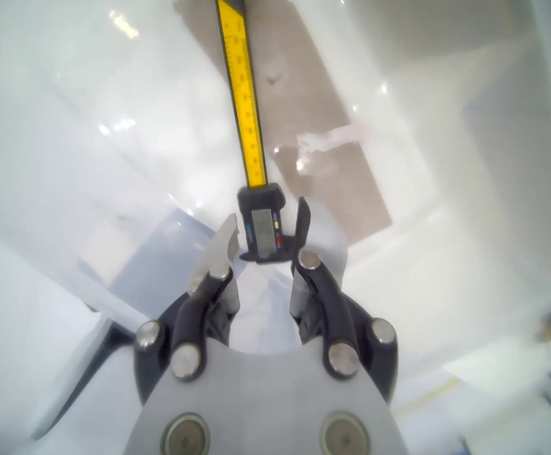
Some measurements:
Give me the range from the camera to point [387, 296]. 9.2 inches
Give me the range from the camera to point [128, 430]. 10.4 inches
Give me the range from the camera to point [388, 245]. 7.8 inches
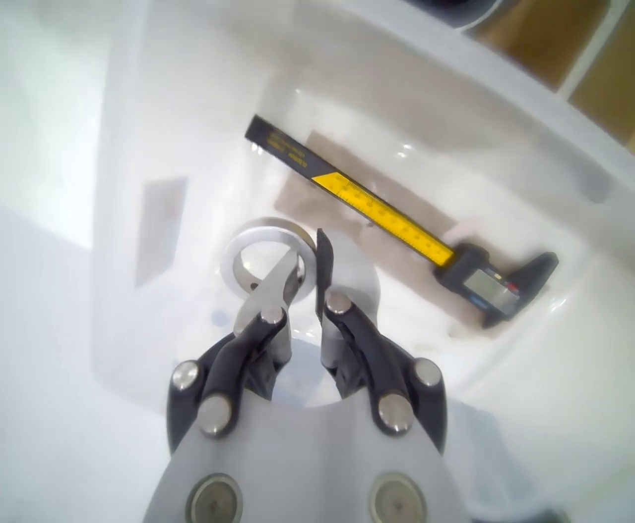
Give me the range from the camera to point [346, 405]. 2.4 inches
Give me the range from the camera to point [162, 290]. 8.5 inches
Give me the range from the camera to point [186, 280]. 8.2 inches
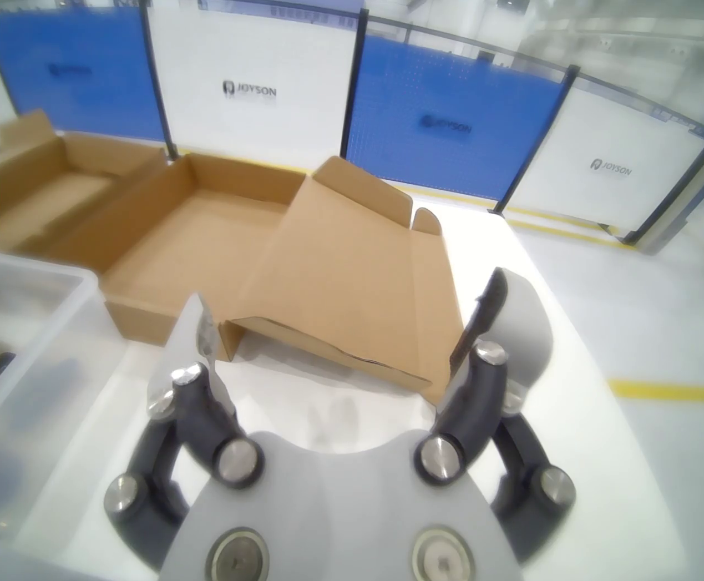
Give me the range from the camera to point [622, 310]. 75.6 inches
Give me the range from the camera to point [507, 237]. 21.5 inches
Give me the range from the camera to point [116, 193]. 14.0 inches
